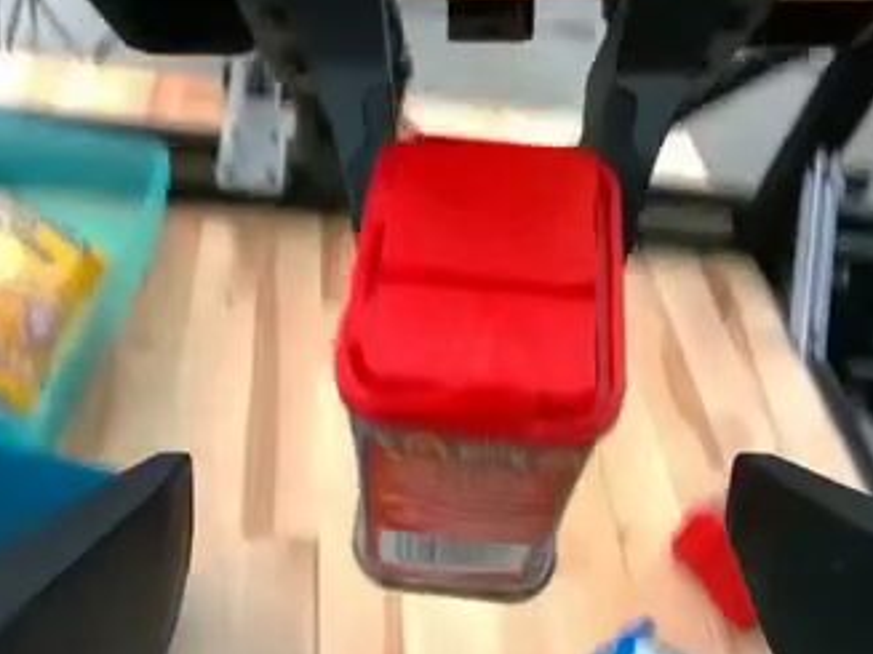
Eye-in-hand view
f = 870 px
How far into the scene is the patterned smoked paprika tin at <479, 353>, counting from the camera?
about 13.9 cm
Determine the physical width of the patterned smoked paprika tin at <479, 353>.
about 4.6 cm
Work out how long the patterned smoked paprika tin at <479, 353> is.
about 9.6 cm
